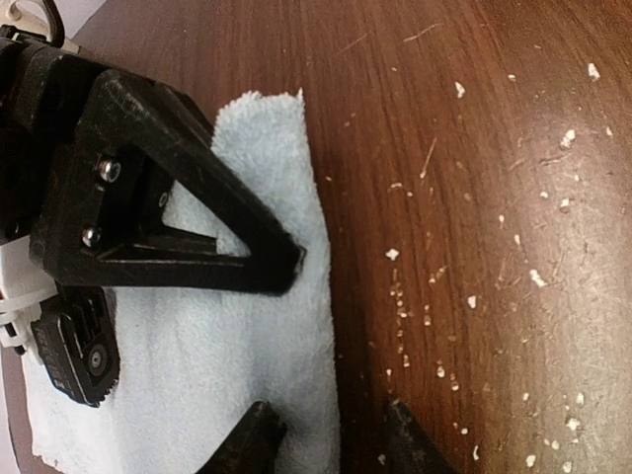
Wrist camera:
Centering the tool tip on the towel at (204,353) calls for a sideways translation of 4.3 centimeters to the left.
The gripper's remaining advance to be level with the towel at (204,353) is 1.9 centimeters.
